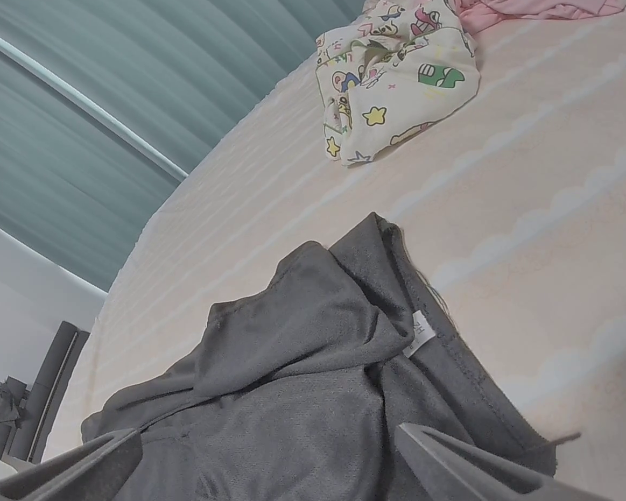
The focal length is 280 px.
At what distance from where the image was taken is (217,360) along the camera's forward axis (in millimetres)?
215

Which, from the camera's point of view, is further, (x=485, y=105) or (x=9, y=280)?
(x=9, y=280)

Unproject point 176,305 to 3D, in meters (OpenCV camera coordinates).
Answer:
(-0.220, 0.086, 0.410)

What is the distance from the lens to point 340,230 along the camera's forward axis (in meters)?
0.254

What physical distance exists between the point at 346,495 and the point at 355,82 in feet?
1.369

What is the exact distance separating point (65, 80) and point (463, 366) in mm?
2040

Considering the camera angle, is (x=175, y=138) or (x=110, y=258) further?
(x=110, y=258)

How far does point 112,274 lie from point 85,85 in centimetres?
159.2

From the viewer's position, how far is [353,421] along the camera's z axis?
5.27 inches

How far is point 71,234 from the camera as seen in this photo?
172.4 cm

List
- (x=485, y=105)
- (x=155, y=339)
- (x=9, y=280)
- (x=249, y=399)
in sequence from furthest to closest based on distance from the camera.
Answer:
(x=9, y=280) → (x=155, y=339) → (x=485, y=105) → (x=249, y=399)

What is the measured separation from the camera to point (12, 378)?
3.689ft

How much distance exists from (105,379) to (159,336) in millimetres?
266

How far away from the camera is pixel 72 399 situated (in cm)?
58.5

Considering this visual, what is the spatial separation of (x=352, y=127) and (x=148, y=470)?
40.6 cm

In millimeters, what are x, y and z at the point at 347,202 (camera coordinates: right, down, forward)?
(34, -47, 274)

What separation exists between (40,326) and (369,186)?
8.792ft

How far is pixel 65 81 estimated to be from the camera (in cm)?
109.9

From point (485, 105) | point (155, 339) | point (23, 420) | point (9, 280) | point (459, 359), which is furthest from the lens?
point (9, 280)

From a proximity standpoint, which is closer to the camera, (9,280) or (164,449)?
(164,449)

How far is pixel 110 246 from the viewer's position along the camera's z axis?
1899 millimetres

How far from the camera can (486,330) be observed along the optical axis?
133mm

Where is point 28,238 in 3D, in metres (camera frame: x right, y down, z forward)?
(-2.414, -0.205, 1.647)
